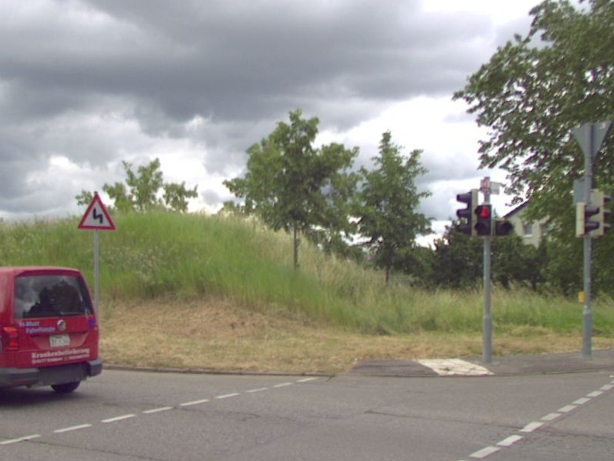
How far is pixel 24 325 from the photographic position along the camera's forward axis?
29.3 feet

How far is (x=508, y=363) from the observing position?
14056 mm

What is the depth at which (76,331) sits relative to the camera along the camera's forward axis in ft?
29.4

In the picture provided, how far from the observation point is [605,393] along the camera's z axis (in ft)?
34.5

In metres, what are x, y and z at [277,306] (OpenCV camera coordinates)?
(-0.73, 1.81, 18.65)

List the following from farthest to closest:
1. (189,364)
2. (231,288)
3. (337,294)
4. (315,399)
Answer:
(337,294), (231,288), (189,364), (315,399)

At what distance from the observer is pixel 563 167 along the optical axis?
31471 millimetres

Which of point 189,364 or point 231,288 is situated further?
point 231,288

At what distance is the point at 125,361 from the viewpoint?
31.6ft

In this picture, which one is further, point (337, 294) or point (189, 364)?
point (337, 294)

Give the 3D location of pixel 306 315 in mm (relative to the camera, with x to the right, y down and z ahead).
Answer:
(-48, 2044, 18802)

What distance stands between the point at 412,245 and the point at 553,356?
1069 cm

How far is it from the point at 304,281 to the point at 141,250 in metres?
4.44

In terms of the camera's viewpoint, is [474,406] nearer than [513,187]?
Yes

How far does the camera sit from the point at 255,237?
82.9 ft

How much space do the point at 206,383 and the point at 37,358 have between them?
3.49 meters

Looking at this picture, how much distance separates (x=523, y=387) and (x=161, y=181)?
115ft

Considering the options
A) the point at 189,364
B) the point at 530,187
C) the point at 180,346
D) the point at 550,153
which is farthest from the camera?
the point at 550,153

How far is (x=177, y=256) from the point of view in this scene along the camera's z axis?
19906 millimetres

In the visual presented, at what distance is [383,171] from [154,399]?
1728cm

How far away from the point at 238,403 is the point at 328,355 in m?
4.84

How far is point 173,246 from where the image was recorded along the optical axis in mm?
20182

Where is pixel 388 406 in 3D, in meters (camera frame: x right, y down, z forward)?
(0.99, 2.11, 9.44)
